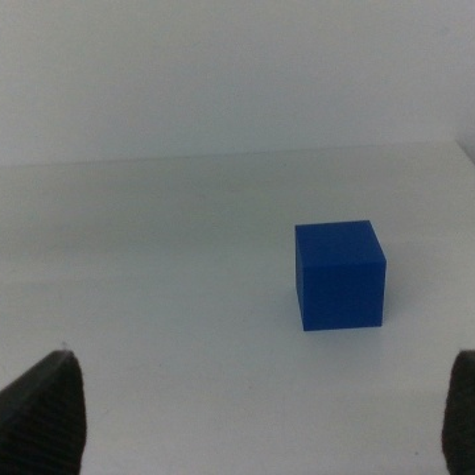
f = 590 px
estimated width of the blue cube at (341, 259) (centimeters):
5.3
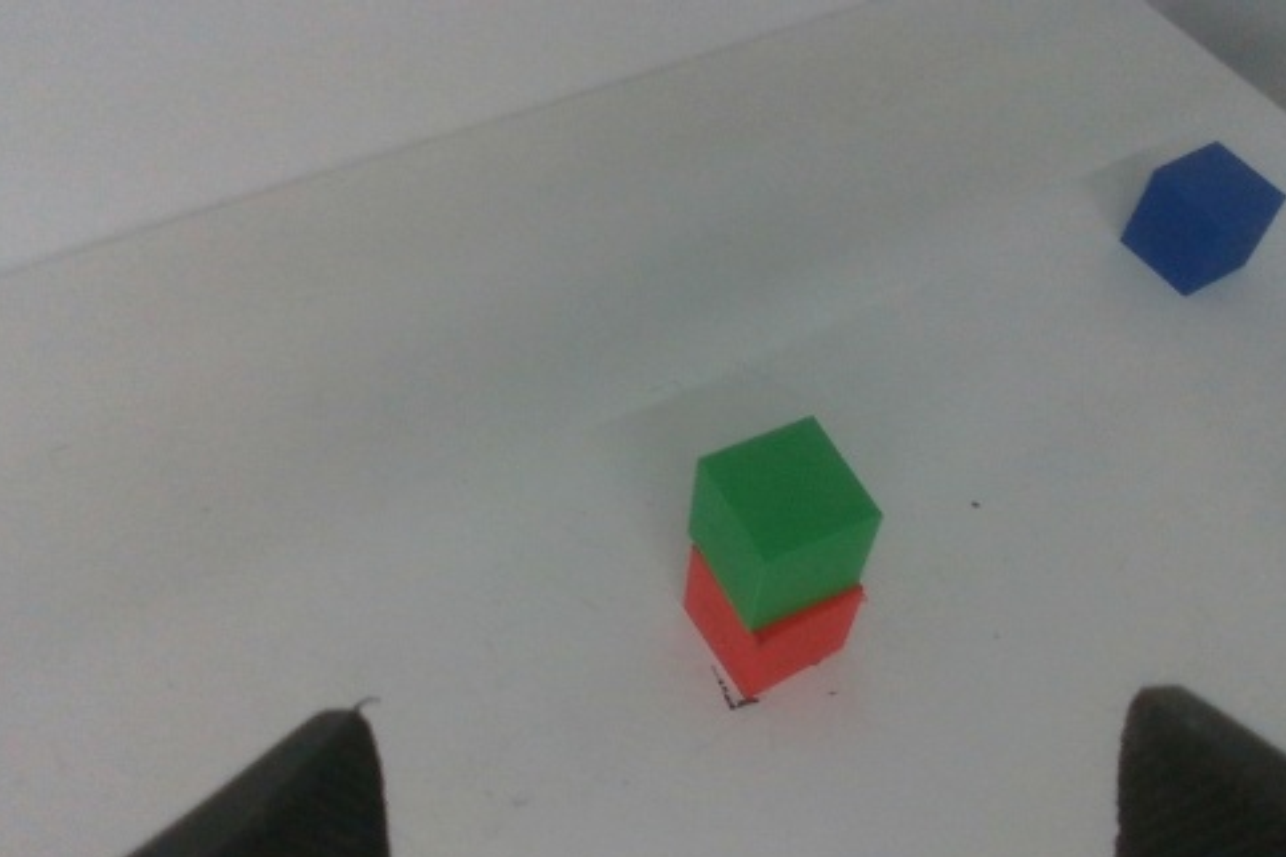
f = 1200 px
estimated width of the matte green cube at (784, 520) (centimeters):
6.4
